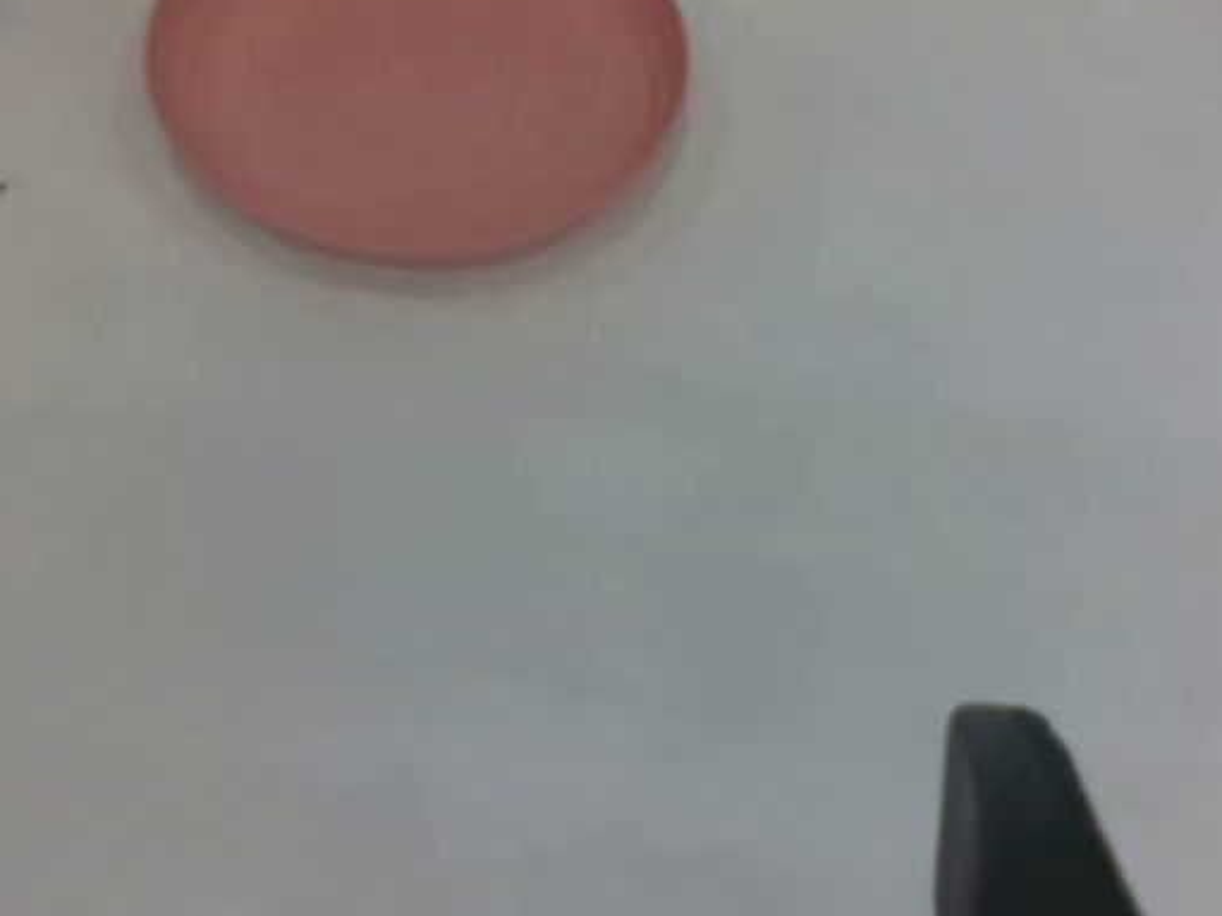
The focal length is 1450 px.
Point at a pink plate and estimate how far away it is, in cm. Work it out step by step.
Location: (417, 65)
Opposite edges: (149, 64), (687, 64)
Span in pixels = 687 - 149 = 538 px
Real span ≈ 20.4 cm
Distance from the camera = focal length × real span / span in pixels = 1450 × 20.4 / 538 = 55.0 cm
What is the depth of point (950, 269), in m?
0.541
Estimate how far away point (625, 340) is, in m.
0.514
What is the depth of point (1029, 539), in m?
0.486
